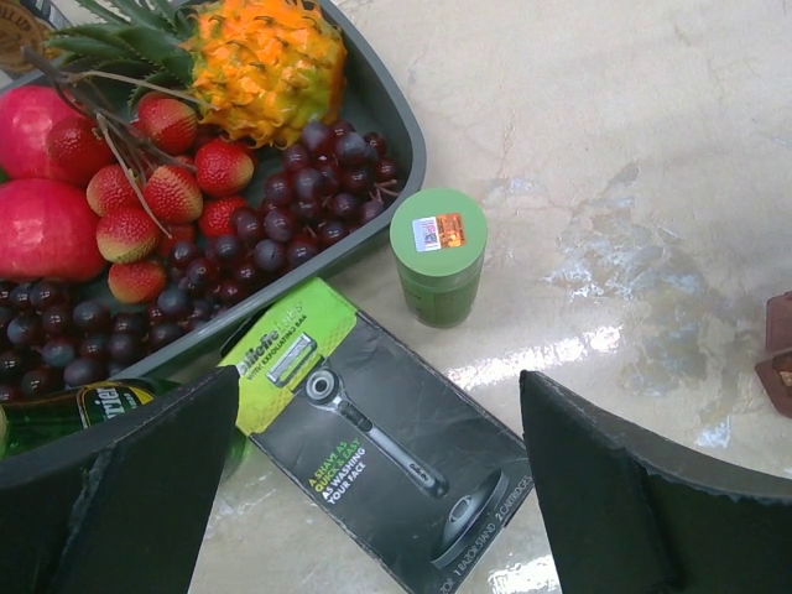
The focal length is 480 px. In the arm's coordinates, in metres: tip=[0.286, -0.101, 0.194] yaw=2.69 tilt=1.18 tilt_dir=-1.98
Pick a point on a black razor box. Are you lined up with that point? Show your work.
Black razor box: pixel (371, 433)
Where the gripper would land, going straight down: (412, 420)
Gap right in the image ≈ -0.023 m
Gap up in the image ≈ -0.007 m
Image right, in the arm's axes = (cos(yaw), sin(yaw)) = (cos(2.69), sin(2.69)) = (-0.900, 0.436)
Image up, in the arm's axes = (-sin(yaw), cos(yaw)) = (-0.436, -0.900)
Move = gap right × image right + gap up × image up = -0.023 × (-0.900, 0.436) + (-0.007) × (-0.436, -0.900) = (0.024, -0.004) m
New position = tip + move = (0.286, -0.101) + (0.024, -0.004) = (0.310, -0.105) m
Length of the move = √(0.024² + (-0.004)²) = 0.024 m
Lined up (within 0.02 m)? 0.024 ≥ 0.02, so no
